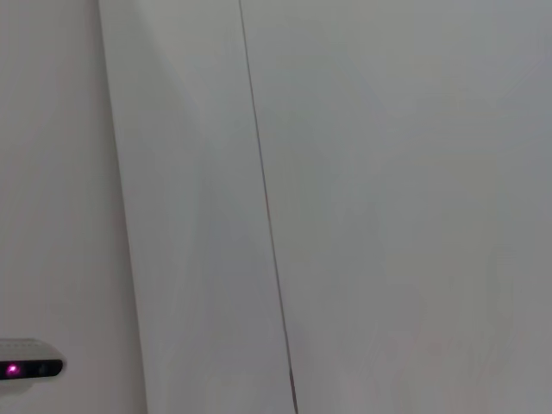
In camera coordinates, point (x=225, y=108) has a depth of 27.1 in.
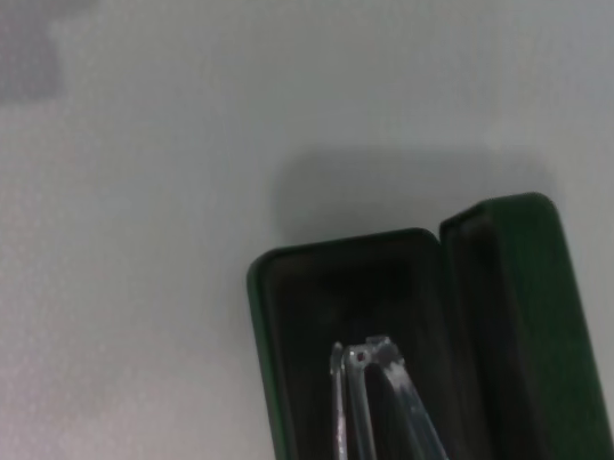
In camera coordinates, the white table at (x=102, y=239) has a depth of 8.4 in.
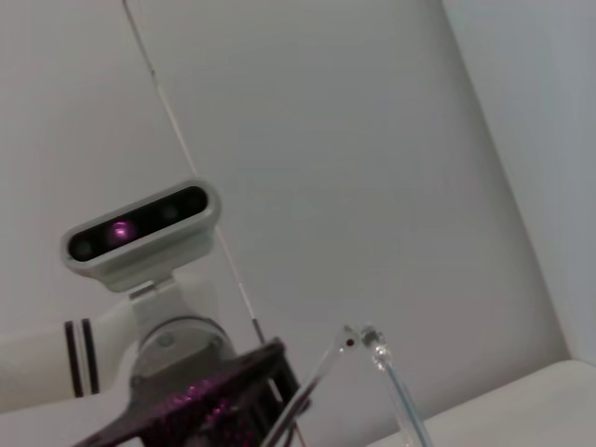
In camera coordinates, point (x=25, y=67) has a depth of 26.4 in.
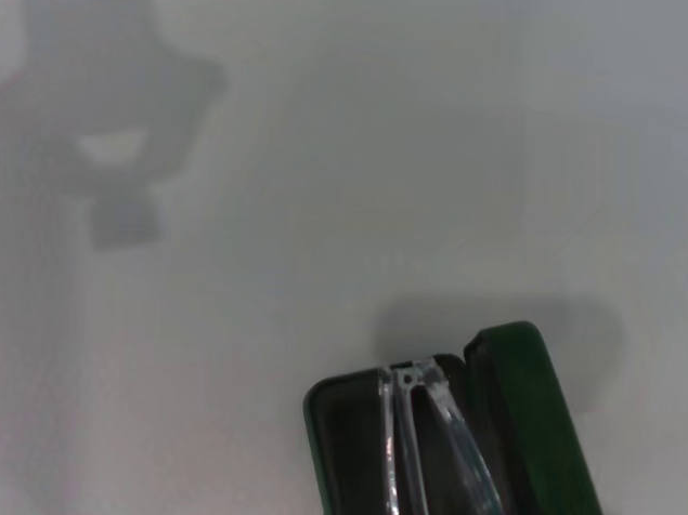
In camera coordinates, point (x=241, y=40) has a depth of 12.2 in.
